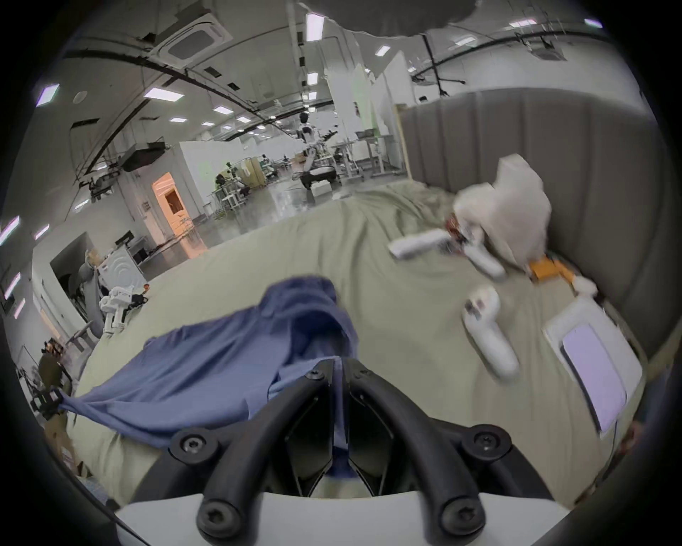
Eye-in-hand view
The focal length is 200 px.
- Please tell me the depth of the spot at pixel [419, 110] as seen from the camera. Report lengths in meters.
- About 0.546 meters
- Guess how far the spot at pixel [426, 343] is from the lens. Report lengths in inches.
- About 9.7 inches
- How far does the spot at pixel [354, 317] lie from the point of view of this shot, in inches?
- About 12.6 inches
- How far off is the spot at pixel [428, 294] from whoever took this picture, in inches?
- About 12.3 inches
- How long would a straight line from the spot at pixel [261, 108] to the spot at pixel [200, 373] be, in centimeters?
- About 843.2 centimeters
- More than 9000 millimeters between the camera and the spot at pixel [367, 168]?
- No
